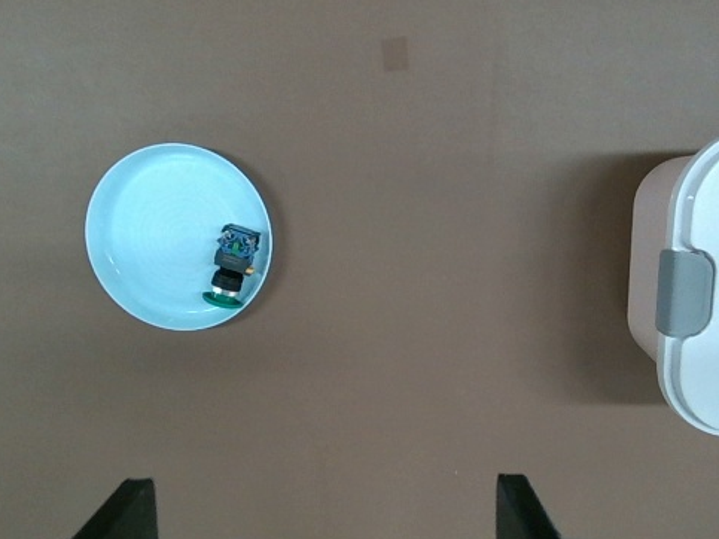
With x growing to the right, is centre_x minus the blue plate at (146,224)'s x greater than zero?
yes
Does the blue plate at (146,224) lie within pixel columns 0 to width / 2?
yes
